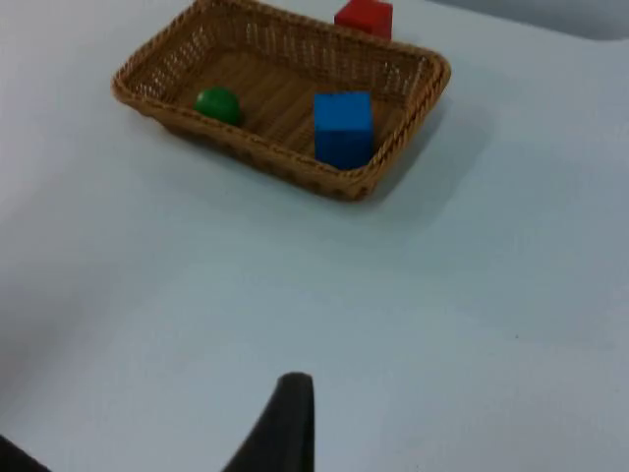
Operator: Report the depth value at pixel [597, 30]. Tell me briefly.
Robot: Pixel [597, 30] is at a depth of 724 mm.
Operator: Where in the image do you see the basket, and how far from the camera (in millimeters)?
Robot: [346, 183], 476 mm
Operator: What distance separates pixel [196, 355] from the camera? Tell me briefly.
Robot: The distance between the lens and pixel [196, 355] is 443 mm.
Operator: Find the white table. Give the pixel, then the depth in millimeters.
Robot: [472, 296], 465 mm
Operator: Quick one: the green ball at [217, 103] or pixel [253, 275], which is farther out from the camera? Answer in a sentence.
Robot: Comparing how far pixel [253, 275] and the green ball at [217, 103] are from the camera, the farther is the green ball at [217, 103].
